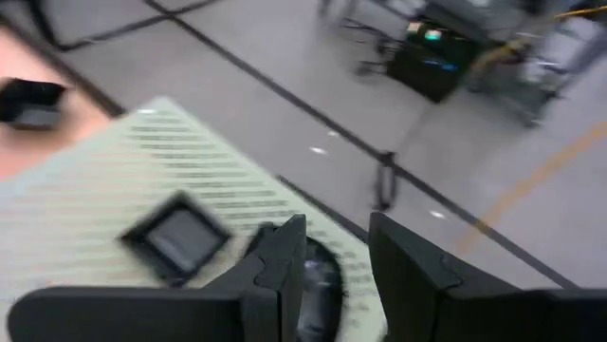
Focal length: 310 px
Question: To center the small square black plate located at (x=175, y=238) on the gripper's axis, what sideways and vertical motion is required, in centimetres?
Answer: Left by 11.3 centimetres, down by 7.8 centimetres.

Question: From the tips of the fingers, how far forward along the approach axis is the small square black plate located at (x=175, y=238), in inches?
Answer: 4.4 inches.

